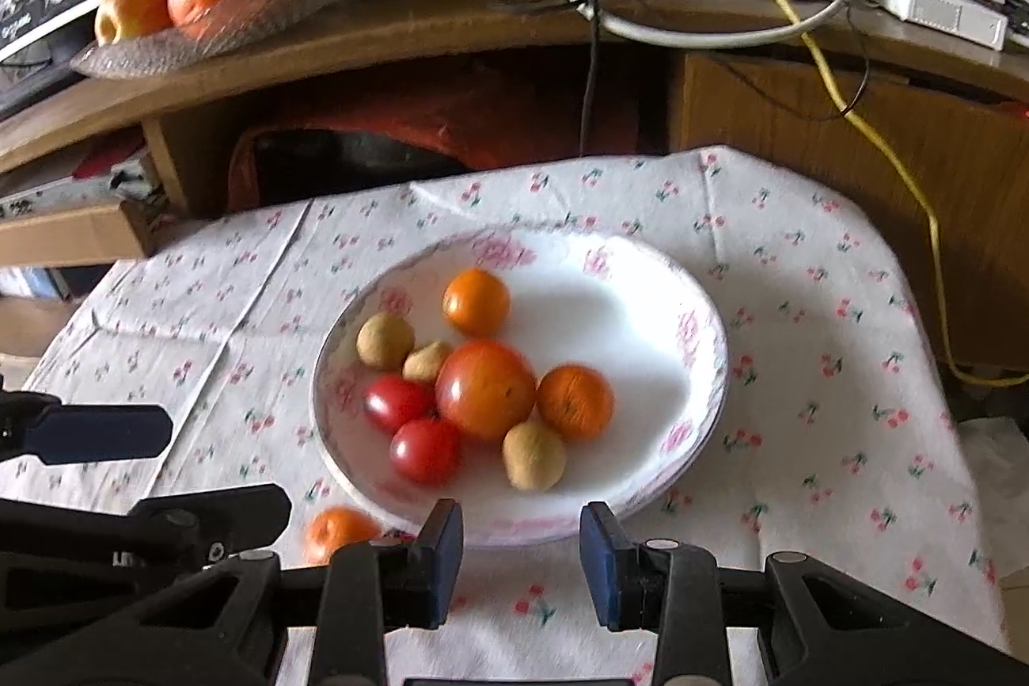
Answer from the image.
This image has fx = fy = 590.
In the picture, would the tomato at (427, 444) be moved right or left to get to the plate at (613, 305)?
Answer: right
Is the tomato at (427, 444) less wide than 5 cm?
Answer: Yep
For reaching the tomato at (427, 444), does the plate at (613, 305) go up or down in the picture?
Answer: down
